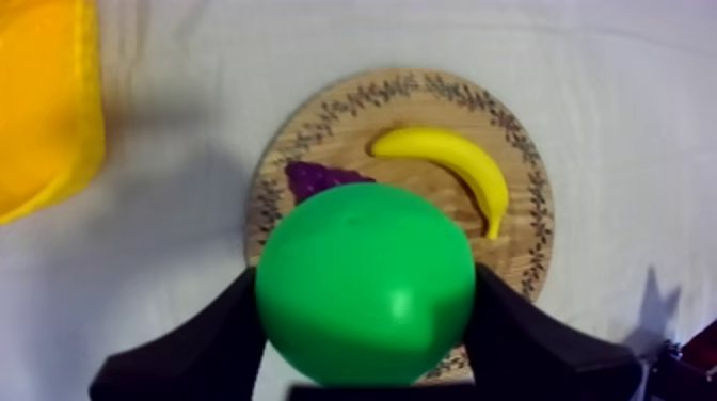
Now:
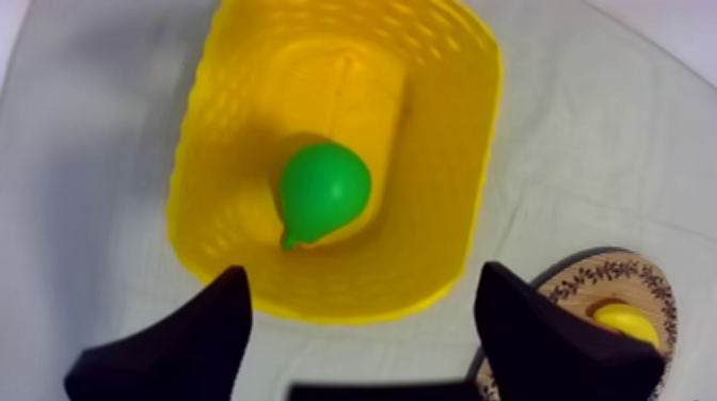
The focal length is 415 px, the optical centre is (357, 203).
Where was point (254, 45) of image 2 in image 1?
out of view
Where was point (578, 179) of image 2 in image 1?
[294, 20]
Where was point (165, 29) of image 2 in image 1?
out of view
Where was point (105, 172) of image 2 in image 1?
out of view
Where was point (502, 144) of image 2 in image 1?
[191, 24]
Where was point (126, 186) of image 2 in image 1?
out of view
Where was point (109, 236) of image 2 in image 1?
out of view
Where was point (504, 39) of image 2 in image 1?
out of view
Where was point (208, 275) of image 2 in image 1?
out of view
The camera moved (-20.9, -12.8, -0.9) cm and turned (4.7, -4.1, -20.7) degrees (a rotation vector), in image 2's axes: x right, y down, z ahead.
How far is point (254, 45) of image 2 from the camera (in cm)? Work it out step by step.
In image 1: out of view, so can't triangulate
Estimated depth ≈ 28.0 cm
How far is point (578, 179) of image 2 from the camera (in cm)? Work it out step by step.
In image 1: (294, 20)
Lens distortion: too large to triangulate
Estimated depth ≈ 39.5 cm
